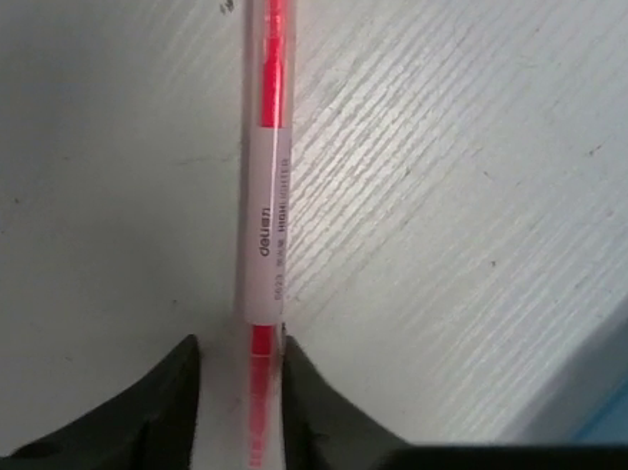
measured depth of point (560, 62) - 14.8 cm
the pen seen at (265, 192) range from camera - 13.6 cm
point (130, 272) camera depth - 13.8 cm
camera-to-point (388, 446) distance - 7.7 cm
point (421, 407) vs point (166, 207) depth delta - 2.7 cm
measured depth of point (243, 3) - 13.1 cm
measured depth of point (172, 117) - 13.2 cm
